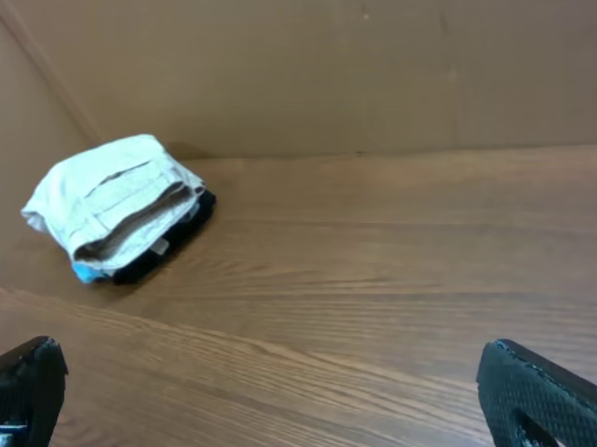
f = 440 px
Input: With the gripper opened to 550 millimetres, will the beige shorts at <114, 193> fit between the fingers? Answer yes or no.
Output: yes
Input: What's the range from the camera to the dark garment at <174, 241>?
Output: around 777 millimetres
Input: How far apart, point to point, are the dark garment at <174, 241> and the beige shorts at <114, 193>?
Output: around 130 millimetres
